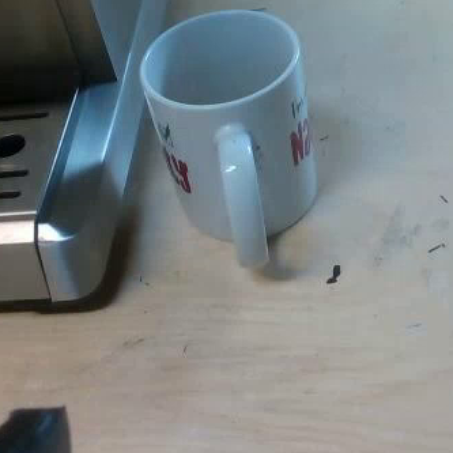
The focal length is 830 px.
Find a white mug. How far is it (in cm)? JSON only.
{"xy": [233, 140], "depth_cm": 38.9}
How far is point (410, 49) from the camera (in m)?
0.554
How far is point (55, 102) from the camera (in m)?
0.471
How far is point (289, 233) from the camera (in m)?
0.459
